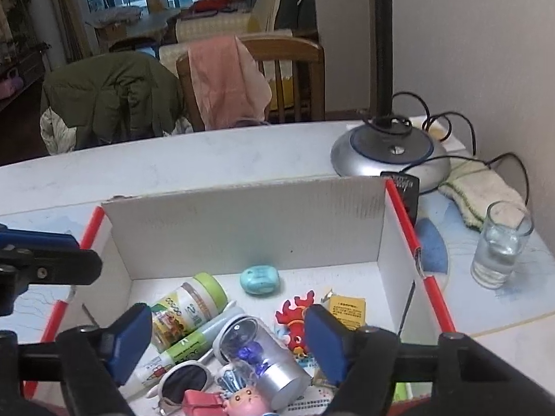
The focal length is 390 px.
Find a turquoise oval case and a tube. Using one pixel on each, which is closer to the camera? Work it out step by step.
Turquoise oval case: pixel (260, 280), depth ≈ 37.6 cm
Tube: pixel (186, 348), depth ≈ 32.0 cm
Compare the depths: 32.0 < 37.6
Closer to the camera: tube
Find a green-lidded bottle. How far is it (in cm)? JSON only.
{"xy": [189, 306], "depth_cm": 33.5}
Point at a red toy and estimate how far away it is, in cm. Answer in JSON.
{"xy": [293, 324], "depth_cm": 30.3}
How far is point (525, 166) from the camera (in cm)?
46.2
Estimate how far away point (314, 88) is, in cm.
112.4
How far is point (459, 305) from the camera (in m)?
0.332
